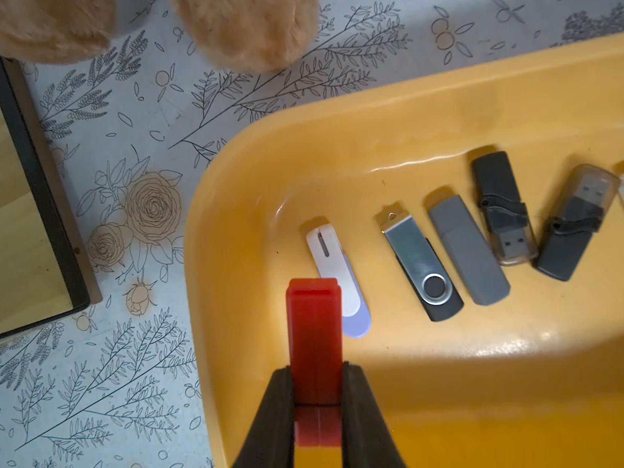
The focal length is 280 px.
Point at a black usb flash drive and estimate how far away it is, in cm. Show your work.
Pixel: (500, 205)
Endpoints: (483, 215), (522, 202)
Size in pixels = sqrt((522 - 483)**2 + (215 - 202)**2) = 41 px
True size ~ 2.0 cm
Distance from the camera = focal length * true size / size in pixels = 280 * 2.0 / 41 = 13.7 cm
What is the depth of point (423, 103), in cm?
10.1
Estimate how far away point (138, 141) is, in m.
0.176
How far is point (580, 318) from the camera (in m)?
0.143
